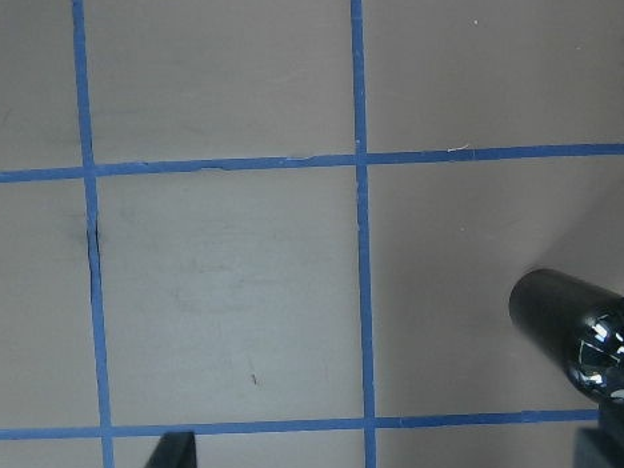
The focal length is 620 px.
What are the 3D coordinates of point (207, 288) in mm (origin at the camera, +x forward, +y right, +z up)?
(559, -94, -49)

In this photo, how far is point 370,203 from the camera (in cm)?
54.4

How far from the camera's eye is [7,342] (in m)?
0.572

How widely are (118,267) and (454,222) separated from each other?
30.3cm

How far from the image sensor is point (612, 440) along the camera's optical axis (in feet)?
0.447

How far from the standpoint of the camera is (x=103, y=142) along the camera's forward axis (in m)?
0.549

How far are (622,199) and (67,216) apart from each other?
0.491m

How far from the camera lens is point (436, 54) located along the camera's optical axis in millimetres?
528

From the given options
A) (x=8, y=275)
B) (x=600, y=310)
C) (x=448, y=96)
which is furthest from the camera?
(x=8, y=275)

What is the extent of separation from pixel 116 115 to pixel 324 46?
19.2cm

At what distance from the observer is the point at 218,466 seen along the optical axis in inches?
22.62

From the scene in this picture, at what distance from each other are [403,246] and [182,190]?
0.665ft

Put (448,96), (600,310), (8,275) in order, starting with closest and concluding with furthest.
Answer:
(600,310) → (448,96) → (8,275)

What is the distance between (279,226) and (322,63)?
0.147 meters

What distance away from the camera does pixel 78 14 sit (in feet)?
1.769

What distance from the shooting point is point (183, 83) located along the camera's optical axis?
0.541 m

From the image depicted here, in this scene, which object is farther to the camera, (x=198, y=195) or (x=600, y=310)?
(x=198, y=195)

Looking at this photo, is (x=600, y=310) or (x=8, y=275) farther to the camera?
(x=8, y=275)

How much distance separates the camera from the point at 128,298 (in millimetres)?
563

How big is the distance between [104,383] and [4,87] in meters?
0.278

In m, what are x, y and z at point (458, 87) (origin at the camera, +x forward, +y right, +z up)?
(0.530, 0.127, 0.128)

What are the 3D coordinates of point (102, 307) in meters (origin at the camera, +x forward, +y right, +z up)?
(0.565, -0.189, -0.066)

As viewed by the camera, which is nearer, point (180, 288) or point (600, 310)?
point (600, 310)
